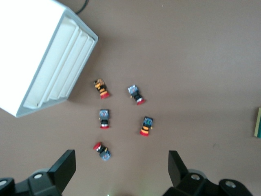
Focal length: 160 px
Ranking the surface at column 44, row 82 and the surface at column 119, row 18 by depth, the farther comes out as the surface at column 119, row 18.
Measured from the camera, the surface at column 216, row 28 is five hundred ninety-nine millimetres away.
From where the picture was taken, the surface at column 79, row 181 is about seven hundred ten millimetres away.
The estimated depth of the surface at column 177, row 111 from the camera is six hundred fifty millimetres.
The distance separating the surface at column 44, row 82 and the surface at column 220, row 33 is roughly six hundred thirty-nine millimetres.
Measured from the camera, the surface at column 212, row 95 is six hundred thirty-seven millimetres away.
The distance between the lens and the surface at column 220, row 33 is six hundred one millimetres.
